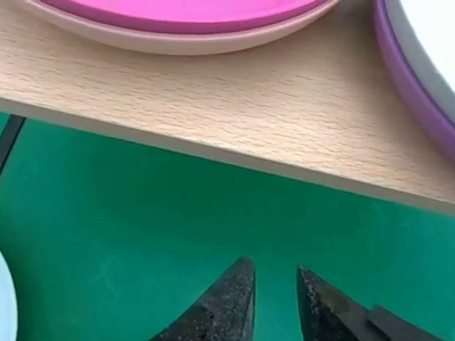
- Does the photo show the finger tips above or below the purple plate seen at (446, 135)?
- below
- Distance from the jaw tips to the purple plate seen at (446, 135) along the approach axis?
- 45 millimetres
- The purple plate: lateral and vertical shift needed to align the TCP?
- 70 millimetres right and 33 millimetres up
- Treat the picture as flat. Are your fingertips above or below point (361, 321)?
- above
